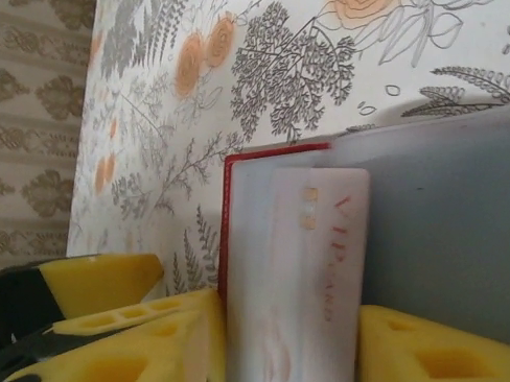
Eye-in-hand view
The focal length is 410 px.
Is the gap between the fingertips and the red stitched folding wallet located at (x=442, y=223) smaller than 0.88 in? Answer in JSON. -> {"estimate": false}
